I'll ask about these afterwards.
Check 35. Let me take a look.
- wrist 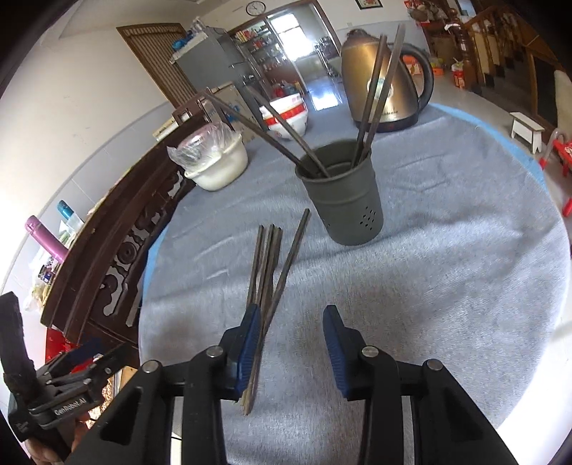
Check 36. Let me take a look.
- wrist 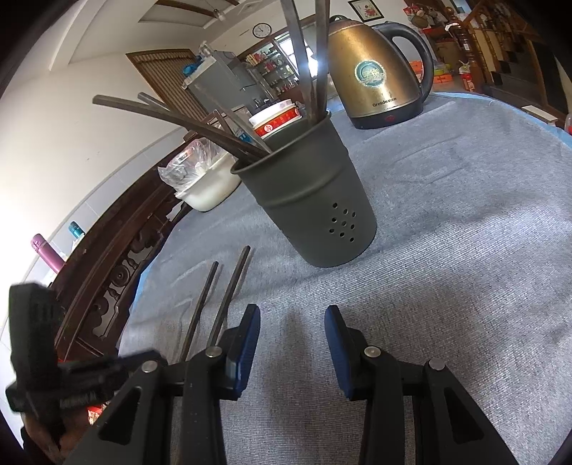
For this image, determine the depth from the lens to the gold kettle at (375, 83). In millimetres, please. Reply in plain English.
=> Roughly 254 millimeters from the viewpoint.
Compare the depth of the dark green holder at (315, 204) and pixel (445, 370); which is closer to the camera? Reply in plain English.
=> Pixel (445, 370) sits closer.
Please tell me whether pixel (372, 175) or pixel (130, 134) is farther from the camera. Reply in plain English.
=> That's pixel (130, 134).
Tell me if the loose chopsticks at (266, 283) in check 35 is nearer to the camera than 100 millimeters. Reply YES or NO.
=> NO
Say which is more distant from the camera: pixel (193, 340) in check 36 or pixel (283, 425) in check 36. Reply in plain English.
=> Pixel (193, 340) in check 36 is deeper.
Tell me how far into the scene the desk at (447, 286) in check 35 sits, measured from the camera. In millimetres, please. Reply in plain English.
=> Around 171 millimeters.
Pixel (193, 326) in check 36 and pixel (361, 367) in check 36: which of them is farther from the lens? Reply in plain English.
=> Pixel (193, 326) in check 36, by depth.
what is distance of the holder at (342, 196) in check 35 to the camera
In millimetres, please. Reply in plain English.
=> Looks like 196 millimeters.
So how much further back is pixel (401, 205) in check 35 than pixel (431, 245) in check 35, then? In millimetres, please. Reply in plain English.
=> 51 millimeters, approximately.
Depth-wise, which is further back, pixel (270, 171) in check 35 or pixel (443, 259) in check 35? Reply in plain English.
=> I'd go with pixel (270, 171) in check 35.
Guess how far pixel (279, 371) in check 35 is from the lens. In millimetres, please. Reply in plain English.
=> It's roughly 197 millimeters from the lens.
